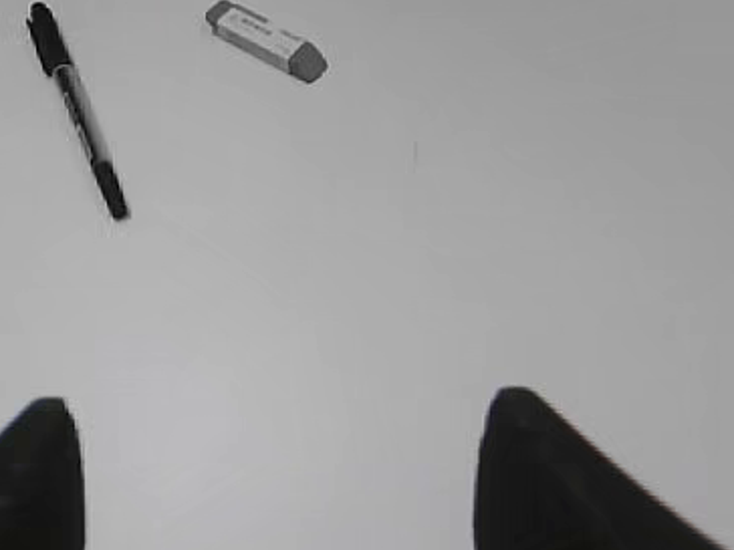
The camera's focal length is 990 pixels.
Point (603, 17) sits 480 millimetres from the camera.
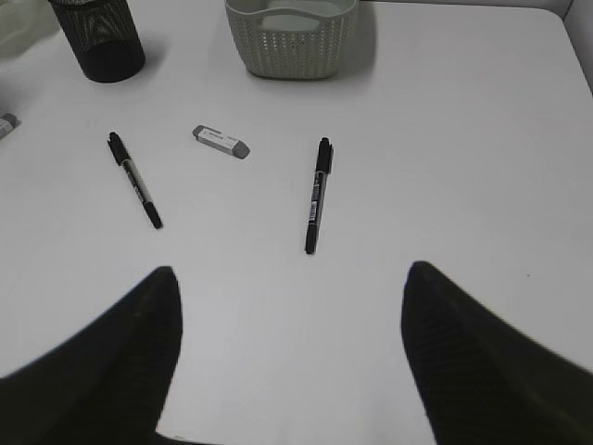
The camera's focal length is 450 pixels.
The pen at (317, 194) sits 430 millimetres from the camera.
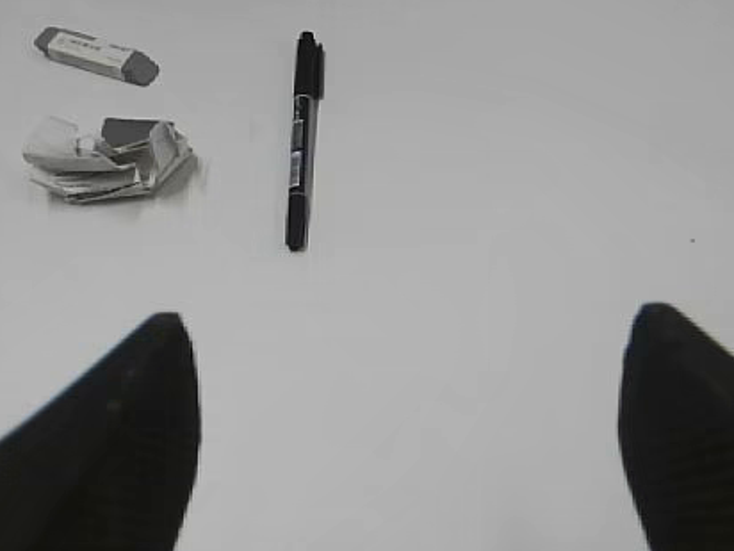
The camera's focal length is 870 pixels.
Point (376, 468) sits 347 millimetres from the camera.
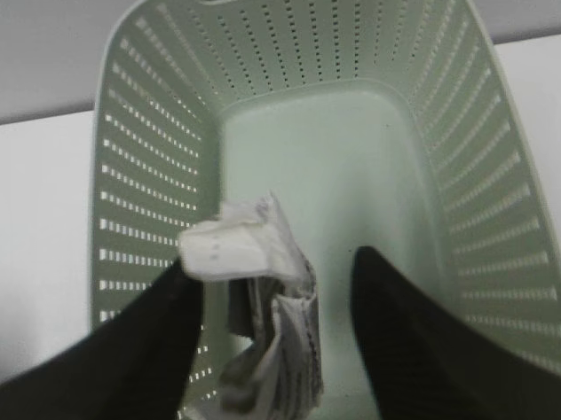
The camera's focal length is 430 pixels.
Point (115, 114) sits 171 millimetres from the camera.
